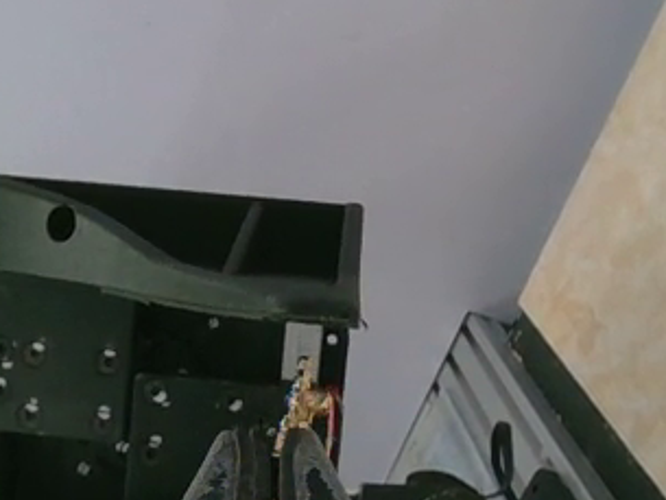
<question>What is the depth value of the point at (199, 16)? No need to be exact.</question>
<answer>About 0.68 m</answer>
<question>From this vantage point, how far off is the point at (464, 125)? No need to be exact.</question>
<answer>About 0.75 m</answer>
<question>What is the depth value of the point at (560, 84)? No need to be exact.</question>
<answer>About 0.75 m</answer>
